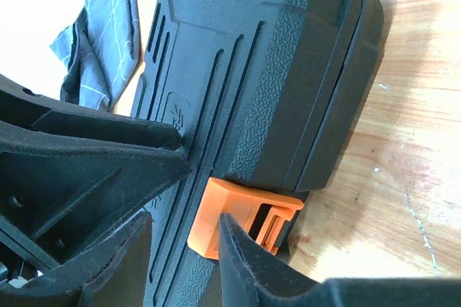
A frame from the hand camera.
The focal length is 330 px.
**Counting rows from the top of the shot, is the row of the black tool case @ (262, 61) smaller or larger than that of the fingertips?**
smaller

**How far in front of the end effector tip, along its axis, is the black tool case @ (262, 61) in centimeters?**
4.1 cm

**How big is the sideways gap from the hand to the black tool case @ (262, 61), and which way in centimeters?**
right: 3.2 cm

